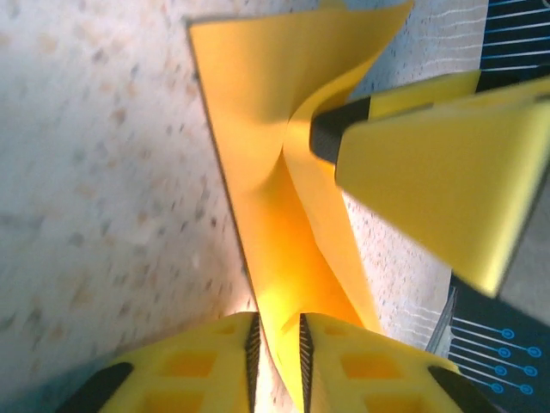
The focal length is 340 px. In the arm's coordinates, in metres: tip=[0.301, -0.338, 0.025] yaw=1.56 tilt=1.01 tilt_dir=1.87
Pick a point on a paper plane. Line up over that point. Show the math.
Paper plane: pixel (250, 129)
Spot straight below the gripper: (240, 313)
Error right in the image ~ 0.003 m
Error up in the image ~ 0.054 m
Image right, in the arm's axes = (cos(yaw), sin(yaw)) = (cos(1.56), sin(1.56)) = (0.011, 1.000)
Image up, in the arm's axes = (-sin(yaw), cos(yaw)) = (-1.000, 0.011)
Move = error right * image right + error up * image up = 0.003 * (0.011, 1.000) + 0.054 * (-1.000, 0.011) = (-0.054, 0.004) m
Goal = tip + move = (0.301, -0.338) + (-0.054, 0.004) = (0.247, -0.334) m
Length of the move = sqrt((-0.054)**2 + 0.004**2) = 0.054 m
Lined up already (within 0.02 m)? 0.054 >= 0.02, so no
